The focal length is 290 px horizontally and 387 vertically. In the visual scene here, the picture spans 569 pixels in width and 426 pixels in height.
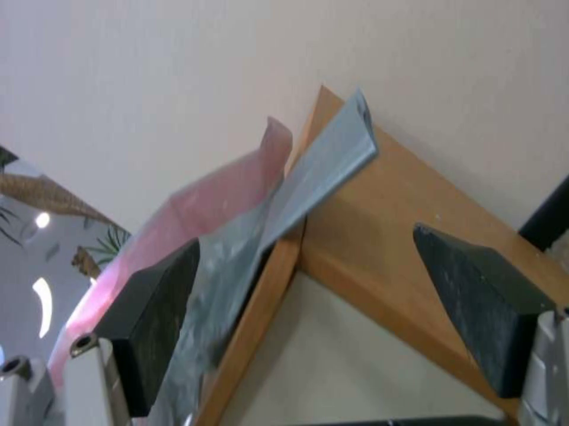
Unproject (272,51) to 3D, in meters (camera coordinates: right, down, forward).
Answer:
(-0.018, -0.184, 0.431)

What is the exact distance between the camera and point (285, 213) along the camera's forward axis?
0.164 meters

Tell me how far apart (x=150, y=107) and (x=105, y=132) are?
0.106 meters

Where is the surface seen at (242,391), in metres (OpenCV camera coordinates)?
(-0.030, 0.097, 0.208)

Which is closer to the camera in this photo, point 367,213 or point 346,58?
point 367,213

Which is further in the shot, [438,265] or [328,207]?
[328,207]

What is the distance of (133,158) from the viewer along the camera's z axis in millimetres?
539

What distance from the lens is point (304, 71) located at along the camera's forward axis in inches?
17.09

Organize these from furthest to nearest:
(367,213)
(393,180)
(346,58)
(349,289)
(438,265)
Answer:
(346,58) > (393,180) > (367,213) > (349,289) > (438,265)

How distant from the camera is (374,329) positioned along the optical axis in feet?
0.554

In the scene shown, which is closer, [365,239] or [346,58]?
[365,239]

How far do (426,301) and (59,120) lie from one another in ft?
2.126

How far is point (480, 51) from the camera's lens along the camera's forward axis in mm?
389

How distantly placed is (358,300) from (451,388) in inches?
3.09

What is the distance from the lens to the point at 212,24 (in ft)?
1.413

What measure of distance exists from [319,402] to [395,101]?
1.151ft

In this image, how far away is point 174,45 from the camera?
45.0 centimetres

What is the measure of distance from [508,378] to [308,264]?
0.095 metres

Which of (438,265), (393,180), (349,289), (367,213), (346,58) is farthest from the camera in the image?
(346,58)

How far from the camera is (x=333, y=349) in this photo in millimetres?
180

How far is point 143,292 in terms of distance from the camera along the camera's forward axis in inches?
3.60

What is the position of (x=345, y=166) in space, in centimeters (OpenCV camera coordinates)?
(3.0, -1.7, 14.0)

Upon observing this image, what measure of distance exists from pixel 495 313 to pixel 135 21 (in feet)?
1.739
